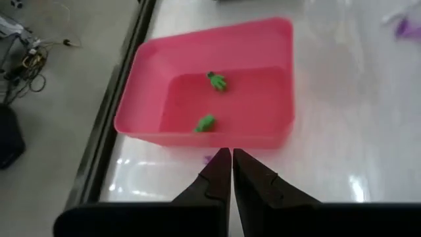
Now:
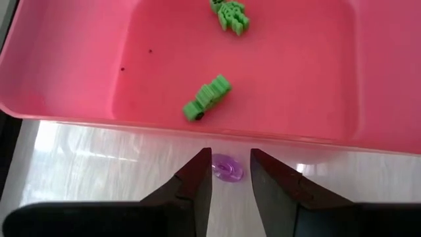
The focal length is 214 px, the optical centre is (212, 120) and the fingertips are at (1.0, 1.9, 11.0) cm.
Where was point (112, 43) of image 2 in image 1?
[158, 101]
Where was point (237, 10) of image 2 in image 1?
[219, 79]
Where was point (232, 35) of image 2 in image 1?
[219, 92]
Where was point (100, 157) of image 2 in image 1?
[149, 164]
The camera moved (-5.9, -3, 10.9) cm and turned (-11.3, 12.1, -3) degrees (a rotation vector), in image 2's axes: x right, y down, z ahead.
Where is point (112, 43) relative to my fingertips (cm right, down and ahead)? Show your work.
Match in image 1: (158, 101)
Lens distortion: small
Without the rotation = (158, 101) rotated by (11.3, -12.1, 3) degrees = (105, 49)
Disparity in x = 105 - 112 = -7 px, too small to triangulate
Depth ≈ 14.9 cm
Right of the camera = (x - centre x) · depth / focal length = (112 - 212) · 14.9 / 214 = -7.0 cm
Down from the camera = (y - centre y) · depth / focal length = (43 - 120) · 14.9 / 214 = -5.4 cm
Offset = (right, down, depth) - fingertips = (-7.0, -5.4, 14.9) - (1.0, 1.9, 11.0) = (-8.0, -7.3, 3.9) cm
Would the fingertips close on that exact spot? no
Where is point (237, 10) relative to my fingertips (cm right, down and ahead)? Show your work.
Match in image 1: (219, 79)
Lens distortion: small
Without the rotation = (219, 79) rotated by (11.3, -12.1, 3) degrees = (176, 31)
Disparity in x = 176 - 237 = -61 px
Pixels from centre = 176 - 212 = -36 px
Depth = (focal length · move right - pixels from centre · move ahead) / disparity = (214 · (-5.9) - (-36) · 10.9) / (-61) = (-1262.6 - (-392.4)) / (-61) = -870.2 / (-61) = 14.3 cm
Right of the camera = (x - centre x) · depth / focal length = (237 - 212) · 14.3 / 214 = 1.7 cm
Down from the camera = (y - centre y) · depth / focal length = (10 - 120) · 14.3 / 214 = -7.4 cm
Offset = (right, down, depth) - fingertips = (1.7, -7.4, 14.3) - (1.0, 1.9, 11.0) = (0.7, -9.3, 3.3) cm
Would the fingertips close on that exact spot? no
